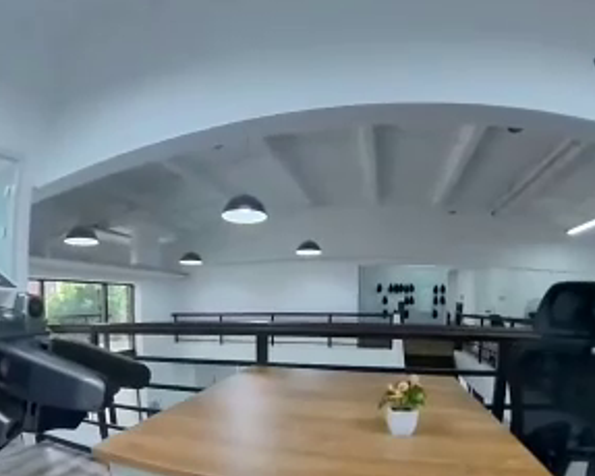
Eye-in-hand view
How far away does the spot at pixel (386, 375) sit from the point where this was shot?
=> roughly 126.8 cm
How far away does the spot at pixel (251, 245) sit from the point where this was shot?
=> roughly 679.4 cm
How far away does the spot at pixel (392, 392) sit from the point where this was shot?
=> roughly 66.3 cm
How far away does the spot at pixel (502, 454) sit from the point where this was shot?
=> roughly 48.9 cm
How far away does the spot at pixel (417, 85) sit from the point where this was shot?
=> roughly 164.1 cm
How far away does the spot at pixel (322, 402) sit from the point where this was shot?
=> roughly 88.8 cm
